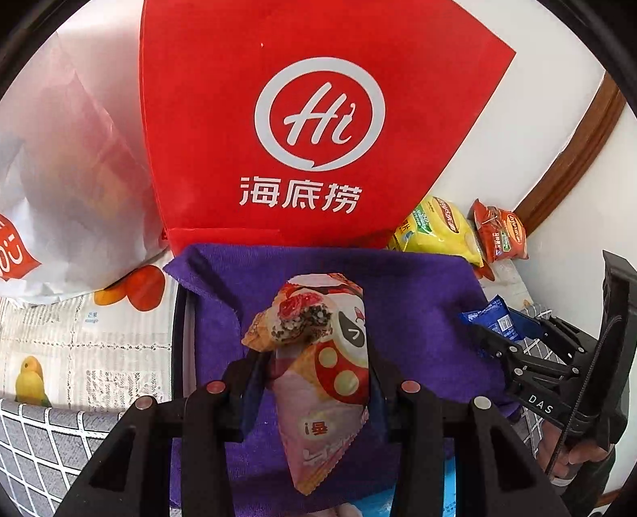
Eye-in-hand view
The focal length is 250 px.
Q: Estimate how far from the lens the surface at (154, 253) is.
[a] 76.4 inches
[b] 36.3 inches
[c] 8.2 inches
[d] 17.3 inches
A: c
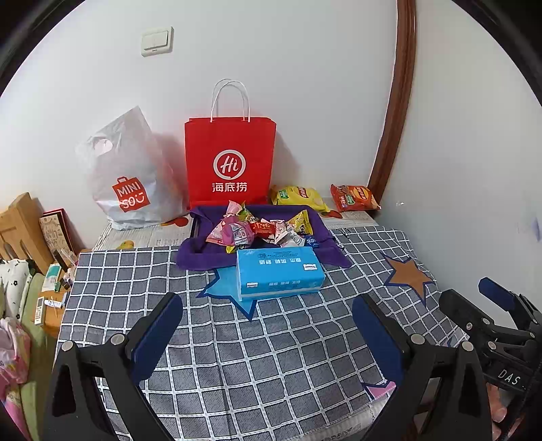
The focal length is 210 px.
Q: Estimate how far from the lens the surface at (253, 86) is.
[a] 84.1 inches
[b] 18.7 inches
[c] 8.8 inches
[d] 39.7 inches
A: b
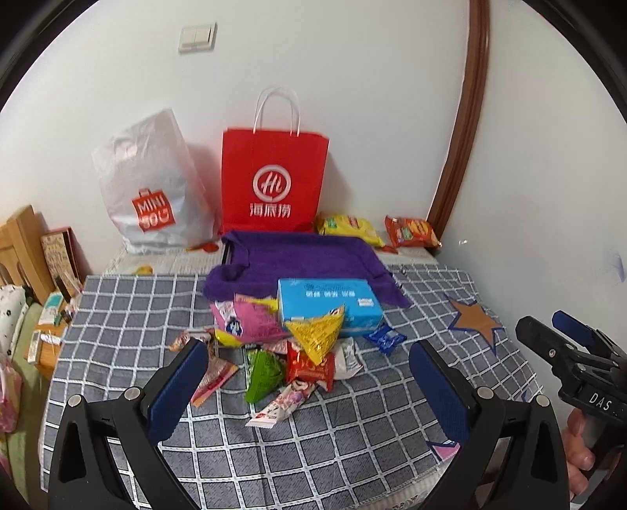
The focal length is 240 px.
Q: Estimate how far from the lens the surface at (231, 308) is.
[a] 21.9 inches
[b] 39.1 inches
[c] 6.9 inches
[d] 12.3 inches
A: d
